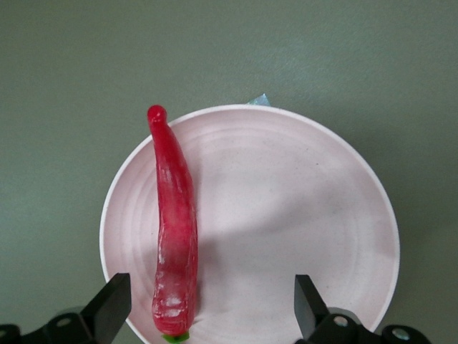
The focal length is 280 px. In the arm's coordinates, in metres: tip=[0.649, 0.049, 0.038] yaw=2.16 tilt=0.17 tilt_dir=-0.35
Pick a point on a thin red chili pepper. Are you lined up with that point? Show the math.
Thin red chili pepper: at (173, 229)
Spot straight below the gripper: (223, 251)
Gap right in the image: about -0.029 m
Gap up in the image: about 0.023 m
Image right, in the arm's axes = (cos(yaw), sin(yaw)) = (cos(2.16), sin(2.16)) = (-0.556, 0.831)
Image up, in the arm's axes = (-sin(yaw), cos(yaw)) = (-0.831, -0.556)
Move = gap right * image right + gap up * image up = -0.029 * (-0.556, 0.831) + 0.023 * (-0.831, -0.556) = (-0.003, -0.037) m
New position = tip + move = (0.649, 0.049) + (-0.003, -0.037) = (0.646, 0.012) m
Distance to move = sqrt((-0.003)^2 + (-0.037)^2) = 0.037 m
Lined up (within 0.02 m)? 0.037 >= 0.02, so no
